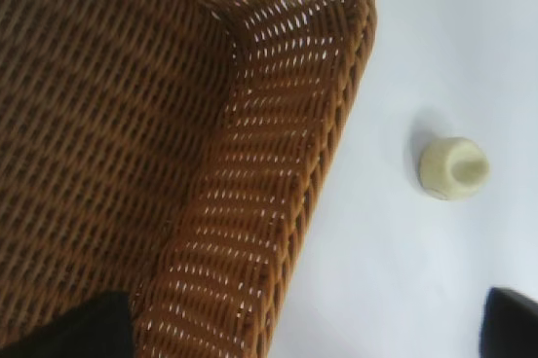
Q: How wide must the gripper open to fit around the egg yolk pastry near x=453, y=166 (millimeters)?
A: That'd be about 60 millimeters.
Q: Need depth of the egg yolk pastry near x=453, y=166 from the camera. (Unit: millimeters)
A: The camera is 417 millimeters from the egg yolk pastry near x=453, y=166.
